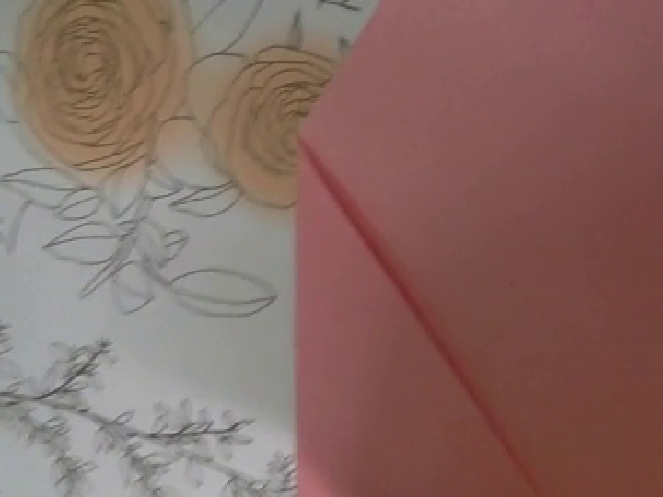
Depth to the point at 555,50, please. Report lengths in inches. 4.1 inches.
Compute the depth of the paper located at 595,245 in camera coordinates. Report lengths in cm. I'd say 10.2 centimeters.
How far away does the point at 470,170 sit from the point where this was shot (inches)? The point at 470,170 sits about 4.3 inches away.
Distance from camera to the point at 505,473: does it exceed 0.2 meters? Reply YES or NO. NO
